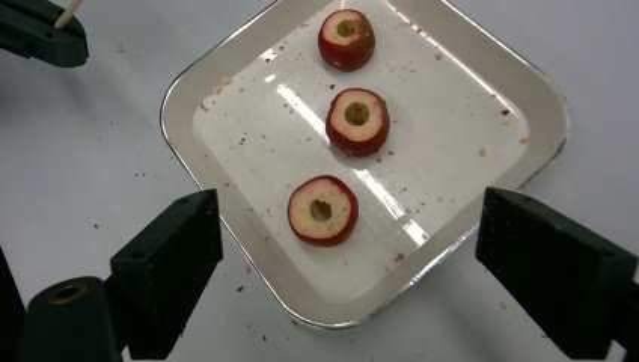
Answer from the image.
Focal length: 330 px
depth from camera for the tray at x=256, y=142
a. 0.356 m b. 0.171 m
b
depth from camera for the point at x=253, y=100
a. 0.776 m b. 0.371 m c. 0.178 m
c
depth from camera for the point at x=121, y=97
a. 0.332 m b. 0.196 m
b
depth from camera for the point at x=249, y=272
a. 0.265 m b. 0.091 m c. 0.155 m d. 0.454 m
c
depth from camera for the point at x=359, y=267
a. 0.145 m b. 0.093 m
a
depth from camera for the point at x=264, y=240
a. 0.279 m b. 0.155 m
b
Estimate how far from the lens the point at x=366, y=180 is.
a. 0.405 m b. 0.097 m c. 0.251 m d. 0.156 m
d
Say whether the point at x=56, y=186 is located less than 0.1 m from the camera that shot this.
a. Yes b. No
b
